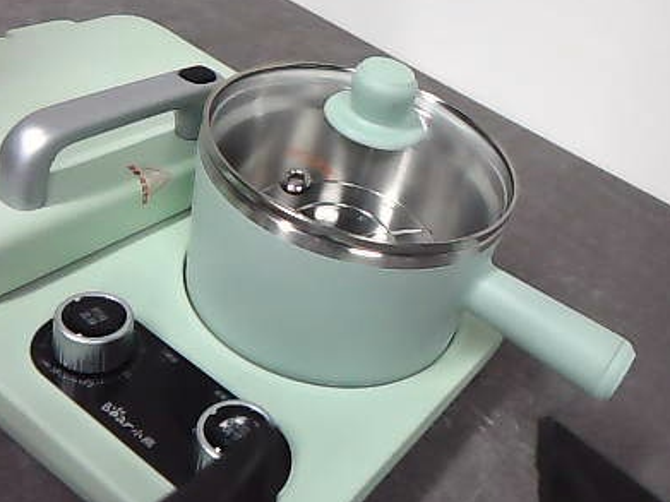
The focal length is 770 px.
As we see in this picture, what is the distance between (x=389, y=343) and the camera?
0.36m

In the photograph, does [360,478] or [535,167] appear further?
[535,167]

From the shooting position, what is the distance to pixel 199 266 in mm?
382

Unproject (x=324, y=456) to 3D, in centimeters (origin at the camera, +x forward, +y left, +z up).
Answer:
(34.3, 0.4, -9.1)

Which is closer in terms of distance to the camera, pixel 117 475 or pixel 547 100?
pixel 117 475

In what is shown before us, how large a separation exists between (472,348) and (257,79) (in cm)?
18.1

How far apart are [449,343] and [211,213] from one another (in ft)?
0.48

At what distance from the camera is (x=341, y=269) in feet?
1.08

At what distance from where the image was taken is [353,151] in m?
0.40

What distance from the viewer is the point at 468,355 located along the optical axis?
412 mm

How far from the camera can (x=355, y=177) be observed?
420mm

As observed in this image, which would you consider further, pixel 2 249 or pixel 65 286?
pixel 65 286

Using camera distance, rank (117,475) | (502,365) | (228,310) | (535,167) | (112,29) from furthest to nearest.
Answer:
1. (535,167)
2. (112,29)
3. (502,365)
4. (228,310)
5. (117,475)

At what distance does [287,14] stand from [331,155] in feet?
1.53

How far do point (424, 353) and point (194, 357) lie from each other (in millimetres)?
111

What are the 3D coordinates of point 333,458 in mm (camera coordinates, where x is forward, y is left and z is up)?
(343, 1, -92)

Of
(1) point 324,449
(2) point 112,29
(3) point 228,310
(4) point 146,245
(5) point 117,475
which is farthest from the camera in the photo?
(2) point 112,29

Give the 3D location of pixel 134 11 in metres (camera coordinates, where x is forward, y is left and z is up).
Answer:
(0.756, 0.187, 0.226)

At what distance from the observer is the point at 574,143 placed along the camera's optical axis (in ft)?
2.46

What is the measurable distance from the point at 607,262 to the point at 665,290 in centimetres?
5.0

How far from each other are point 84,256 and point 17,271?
37mm

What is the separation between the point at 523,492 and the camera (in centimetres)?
41.8

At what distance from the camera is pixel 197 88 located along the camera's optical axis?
1.393ft
